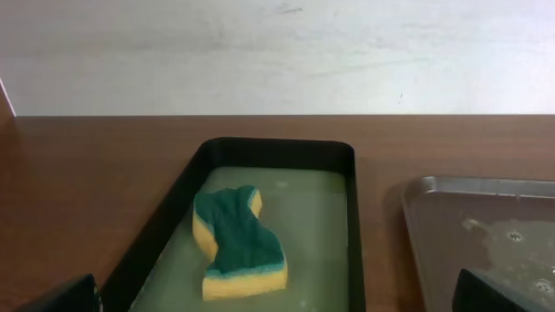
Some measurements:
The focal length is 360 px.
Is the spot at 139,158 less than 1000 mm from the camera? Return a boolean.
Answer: true
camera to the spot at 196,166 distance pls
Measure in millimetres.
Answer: around 418 mm
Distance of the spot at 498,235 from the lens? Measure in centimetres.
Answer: around 34.5 cm
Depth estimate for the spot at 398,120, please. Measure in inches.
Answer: around 23.3 in
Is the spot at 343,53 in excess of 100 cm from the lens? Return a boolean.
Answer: false
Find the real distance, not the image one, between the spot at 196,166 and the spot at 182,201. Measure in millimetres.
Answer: around 52 mm
